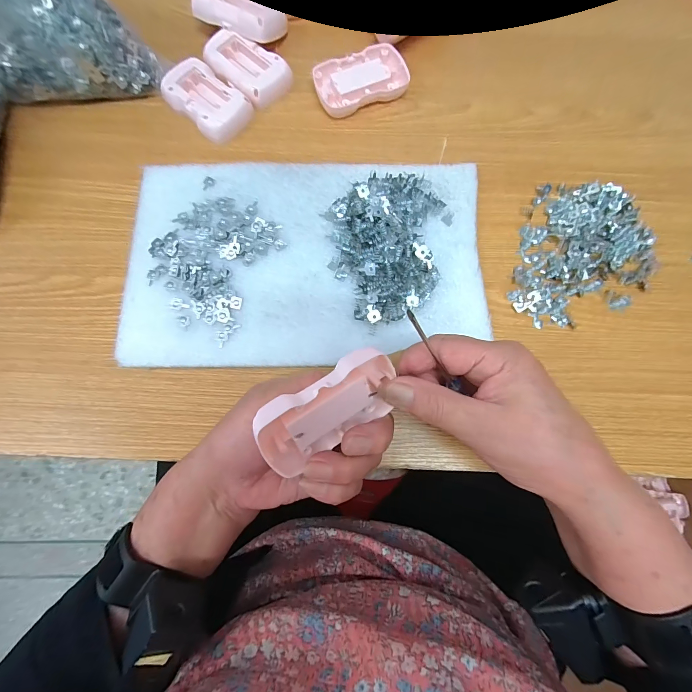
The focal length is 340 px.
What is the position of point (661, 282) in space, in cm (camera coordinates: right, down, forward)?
(28.5, -5.7, 30.3)

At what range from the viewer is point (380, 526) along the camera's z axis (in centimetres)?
33.9

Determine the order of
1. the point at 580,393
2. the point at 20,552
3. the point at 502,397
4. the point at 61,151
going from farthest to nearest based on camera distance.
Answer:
1. the point at 20,552
2. the point at 61,151
3. the point at 580,393
4. the point at 502,397

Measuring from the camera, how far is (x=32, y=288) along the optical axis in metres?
0.296

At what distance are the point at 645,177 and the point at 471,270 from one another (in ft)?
0.688

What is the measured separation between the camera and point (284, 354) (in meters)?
0.275

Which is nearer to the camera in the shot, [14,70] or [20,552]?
[14,70]

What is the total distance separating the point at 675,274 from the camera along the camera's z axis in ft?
0.993

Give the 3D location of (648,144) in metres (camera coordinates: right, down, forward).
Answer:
(0.301, -0.200, 0.333)

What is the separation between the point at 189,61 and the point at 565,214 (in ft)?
1.263

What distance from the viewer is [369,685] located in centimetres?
19.2

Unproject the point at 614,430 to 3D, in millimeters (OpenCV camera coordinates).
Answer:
(221, 69, 275)

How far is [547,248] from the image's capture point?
0.304 m

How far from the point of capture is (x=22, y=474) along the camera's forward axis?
103.7cm

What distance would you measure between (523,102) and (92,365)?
47.7 cm

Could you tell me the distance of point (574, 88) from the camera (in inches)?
13.38

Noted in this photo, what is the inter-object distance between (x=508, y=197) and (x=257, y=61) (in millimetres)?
281

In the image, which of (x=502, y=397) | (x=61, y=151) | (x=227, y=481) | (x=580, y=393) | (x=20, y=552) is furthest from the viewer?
(x=20, y=552)

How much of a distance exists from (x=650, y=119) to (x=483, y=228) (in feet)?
0.730

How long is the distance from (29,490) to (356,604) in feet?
4.237

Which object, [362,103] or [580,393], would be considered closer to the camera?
[580,393]

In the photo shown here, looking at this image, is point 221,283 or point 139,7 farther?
point 139,7

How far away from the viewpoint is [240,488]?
0.217m
